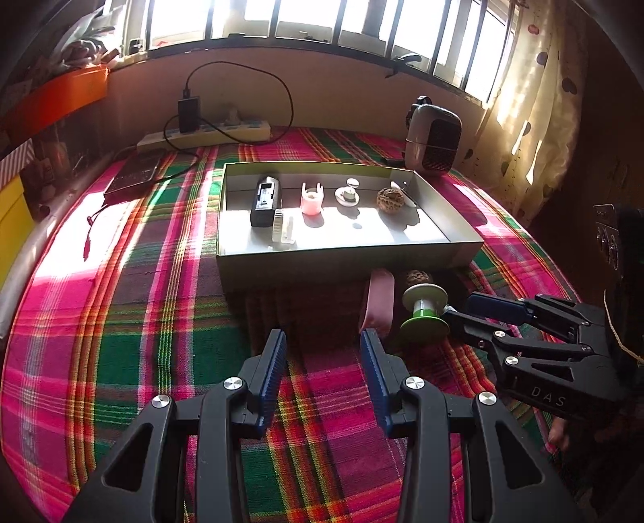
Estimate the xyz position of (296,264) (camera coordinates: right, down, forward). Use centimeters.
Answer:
(-1.7, -0.5, 16.3)

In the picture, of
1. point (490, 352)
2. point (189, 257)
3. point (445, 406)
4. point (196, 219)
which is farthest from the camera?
point (196, 219)

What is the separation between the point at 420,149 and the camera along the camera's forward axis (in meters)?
0.354

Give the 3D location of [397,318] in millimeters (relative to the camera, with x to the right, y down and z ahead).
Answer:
(55, 33, 176)

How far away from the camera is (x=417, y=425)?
5.8cm

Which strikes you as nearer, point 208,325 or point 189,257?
point 208,325

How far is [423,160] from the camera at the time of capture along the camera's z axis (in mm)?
366

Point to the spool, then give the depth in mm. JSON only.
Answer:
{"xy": [425, 312], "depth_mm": 151}

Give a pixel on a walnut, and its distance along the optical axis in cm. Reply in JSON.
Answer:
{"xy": [389, 200], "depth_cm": 25.7}

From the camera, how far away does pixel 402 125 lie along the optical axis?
1.855 feet

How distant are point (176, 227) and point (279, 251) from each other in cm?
13.4

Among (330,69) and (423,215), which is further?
(330,69)

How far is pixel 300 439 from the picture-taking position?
109 millimetres

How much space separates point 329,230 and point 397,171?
145 millimetres

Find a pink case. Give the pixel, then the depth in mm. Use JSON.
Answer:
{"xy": [378, 302], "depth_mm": 155}

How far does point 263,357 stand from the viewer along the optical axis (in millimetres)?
95

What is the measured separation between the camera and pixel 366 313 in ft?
0.492

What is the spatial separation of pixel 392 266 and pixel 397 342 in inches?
2.45

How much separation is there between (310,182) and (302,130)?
307 mm

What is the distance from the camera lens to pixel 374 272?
0.556 ft
